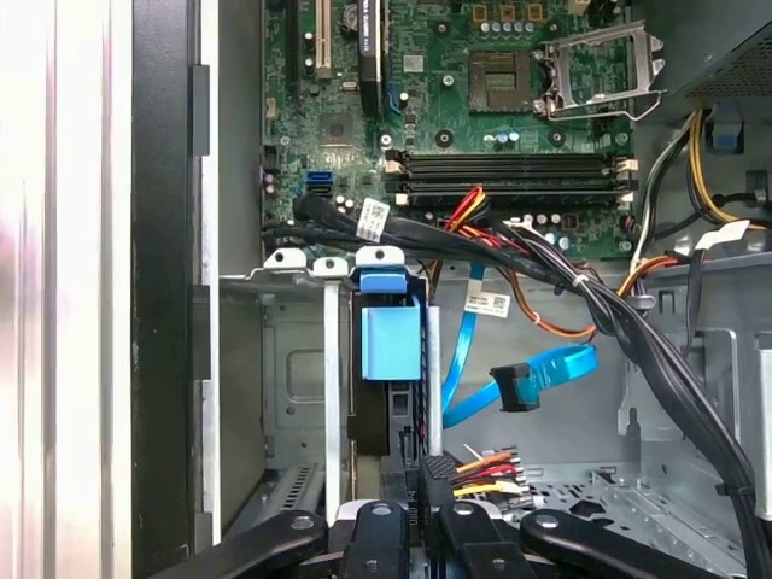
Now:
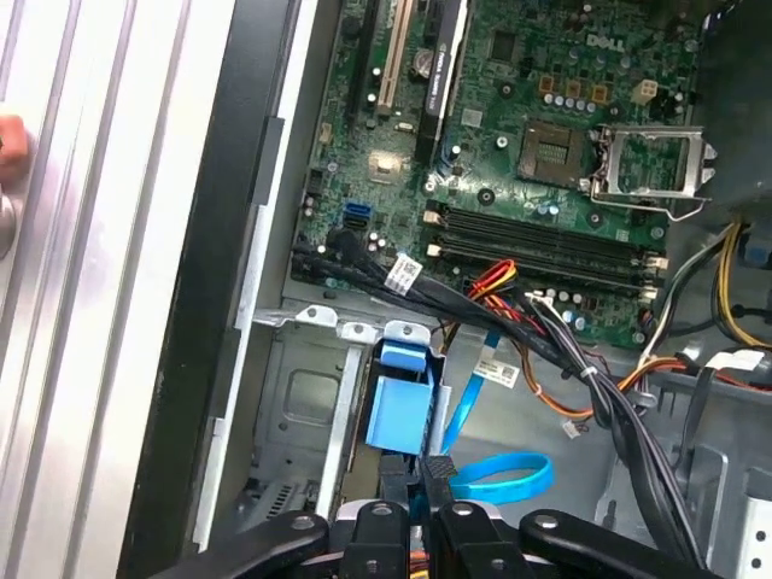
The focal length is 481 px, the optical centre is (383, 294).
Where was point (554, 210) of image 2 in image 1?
[514, 137]
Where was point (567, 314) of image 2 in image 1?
[549, 236]
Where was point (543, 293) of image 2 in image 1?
[520, 219]
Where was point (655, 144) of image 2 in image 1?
[601, 51]
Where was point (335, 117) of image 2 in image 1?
[278, 91]
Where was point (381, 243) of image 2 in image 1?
[349, 204]
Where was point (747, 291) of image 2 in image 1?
[723, 178]
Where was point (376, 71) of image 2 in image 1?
[308, 36]
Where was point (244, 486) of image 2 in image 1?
[261, 477]
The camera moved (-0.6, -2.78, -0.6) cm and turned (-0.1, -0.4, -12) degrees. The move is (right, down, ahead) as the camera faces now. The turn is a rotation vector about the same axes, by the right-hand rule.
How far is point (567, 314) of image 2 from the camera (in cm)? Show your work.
In image 1: (549, 236)
Lens distortion: small
With the camera's turn undone = (549, 236) rotated by (0.1, 0.4, 12) degrees = (561, 271)
Shift in y = 271 - 314 = -43 px
Pixels from centre = 271 - 294 = -23 px
Depth = (focal length * move down - pixels from centre * move ahead) / shift = (481 * (-2.78) - (-23) * (-0.6)) / (-43) = (-1337.18 - 13.8) / (-43) = -1350.98 / (-43) = 31.4 cm
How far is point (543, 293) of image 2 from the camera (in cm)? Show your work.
In image 1: (520, 219)
Lens distortion: small
With the camera's turn undone = (520, 219) rotated by (0.1, 0.4, 12) degrees = (536, 249)
Shift in y = 249 - 293 = -44 px
Pixels from centre = 249 - 294 = -45 px
Depth = (focal length * move down - pixels from centre * move ahead) / shift = (481 * (-2.78) - (-45) * (-0.6)) / (-44) = (-1337.18 - 27) / (-44) = -1364.18 / (-44) = 31.0 cm
